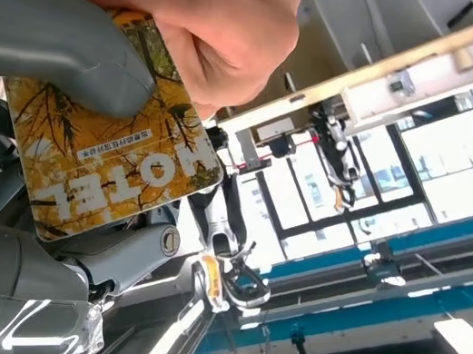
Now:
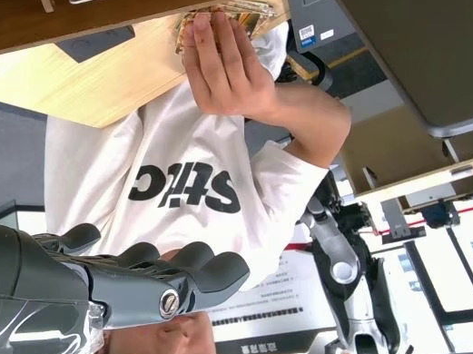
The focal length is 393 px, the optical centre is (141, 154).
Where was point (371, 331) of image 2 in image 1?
[225, 230]
